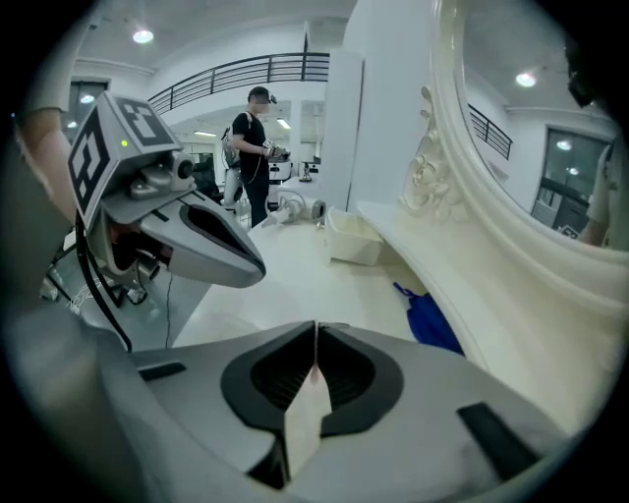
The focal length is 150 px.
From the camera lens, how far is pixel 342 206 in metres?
1.243

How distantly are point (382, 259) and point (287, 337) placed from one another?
261 mm

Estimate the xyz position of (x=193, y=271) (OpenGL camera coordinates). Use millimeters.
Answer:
(-89, -17, -90)

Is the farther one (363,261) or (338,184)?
(338,184)

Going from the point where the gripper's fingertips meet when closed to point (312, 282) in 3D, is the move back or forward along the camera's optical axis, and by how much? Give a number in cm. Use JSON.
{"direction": "forward", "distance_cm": 13.6}

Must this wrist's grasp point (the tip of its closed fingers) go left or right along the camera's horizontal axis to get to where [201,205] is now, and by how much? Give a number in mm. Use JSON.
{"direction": "left", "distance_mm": 100}

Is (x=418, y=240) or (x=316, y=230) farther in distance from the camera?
(x=316, y=230)

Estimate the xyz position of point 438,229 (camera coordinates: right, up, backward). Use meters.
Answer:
(0.236, 0.037, -0.235)

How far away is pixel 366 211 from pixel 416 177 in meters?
0.146

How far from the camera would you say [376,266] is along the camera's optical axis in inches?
11.52

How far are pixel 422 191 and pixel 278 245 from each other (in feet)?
1.140

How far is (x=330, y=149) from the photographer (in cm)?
101.1

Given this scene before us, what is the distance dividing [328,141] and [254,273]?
3.954 ft

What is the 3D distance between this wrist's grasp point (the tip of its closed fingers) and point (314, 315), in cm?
9.1

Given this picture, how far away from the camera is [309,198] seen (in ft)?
1.556

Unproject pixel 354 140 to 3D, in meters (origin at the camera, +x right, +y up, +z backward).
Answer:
(0.295, 0.813, -0.958)

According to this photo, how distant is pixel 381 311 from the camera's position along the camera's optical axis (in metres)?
0.198

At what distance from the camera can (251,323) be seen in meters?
0.168

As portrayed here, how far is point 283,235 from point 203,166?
3494 millimetres

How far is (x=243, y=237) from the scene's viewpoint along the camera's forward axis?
137 mm

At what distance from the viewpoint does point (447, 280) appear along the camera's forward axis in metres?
0.127

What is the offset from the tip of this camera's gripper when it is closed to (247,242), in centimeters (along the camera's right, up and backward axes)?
(-5.8, 5.9, -2.9)

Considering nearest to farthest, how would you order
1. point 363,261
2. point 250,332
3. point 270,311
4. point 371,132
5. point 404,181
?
point 250,332 < point 270,311 < point 363,261 < point 404,181 < point 371,132

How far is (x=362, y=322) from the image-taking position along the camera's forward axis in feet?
0.601

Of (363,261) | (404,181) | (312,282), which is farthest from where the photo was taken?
(404,181)

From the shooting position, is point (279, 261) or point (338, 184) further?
point (338, 184)

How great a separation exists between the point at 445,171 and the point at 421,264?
21.0 centimetres
